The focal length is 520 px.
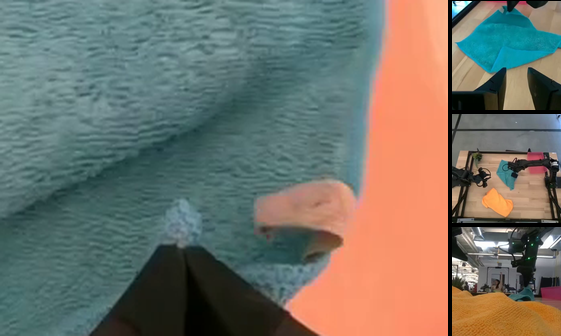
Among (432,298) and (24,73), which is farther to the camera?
(432,298)

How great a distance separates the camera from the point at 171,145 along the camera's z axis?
0.163 metres

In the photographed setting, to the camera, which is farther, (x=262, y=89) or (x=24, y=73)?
(x=262, y=89)

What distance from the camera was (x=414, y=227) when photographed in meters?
0.217

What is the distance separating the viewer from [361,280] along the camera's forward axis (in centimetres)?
20.9

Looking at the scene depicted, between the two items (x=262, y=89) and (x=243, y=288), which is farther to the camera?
(x=262, y=89)

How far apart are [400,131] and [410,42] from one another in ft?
0.106

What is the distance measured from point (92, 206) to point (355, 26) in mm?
102

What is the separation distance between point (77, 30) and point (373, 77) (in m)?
0.097

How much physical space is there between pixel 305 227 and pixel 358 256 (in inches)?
2.60

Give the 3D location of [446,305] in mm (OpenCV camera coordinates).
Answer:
(89, 57, 228)

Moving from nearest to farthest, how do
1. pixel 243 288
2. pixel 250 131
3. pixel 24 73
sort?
pixel 243 288
pixel 24 73
pixel 250 131

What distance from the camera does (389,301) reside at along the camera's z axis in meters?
0.215

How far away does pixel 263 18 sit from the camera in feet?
0.546

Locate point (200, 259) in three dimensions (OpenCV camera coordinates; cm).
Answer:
(-0.5, 1.7, 9.7)

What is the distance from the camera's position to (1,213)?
0.463ft

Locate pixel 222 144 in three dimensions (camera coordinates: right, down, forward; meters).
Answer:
(-0.001, -0.007, 0.165)

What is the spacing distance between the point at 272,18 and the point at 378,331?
128 millimetres

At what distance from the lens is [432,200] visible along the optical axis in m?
0.219

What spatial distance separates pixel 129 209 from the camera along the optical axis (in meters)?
0.155

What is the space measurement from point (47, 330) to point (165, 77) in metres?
0.083

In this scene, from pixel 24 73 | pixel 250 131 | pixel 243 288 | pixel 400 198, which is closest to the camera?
pixel 243 288

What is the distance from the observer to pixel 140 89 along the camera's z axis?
15.4 cm
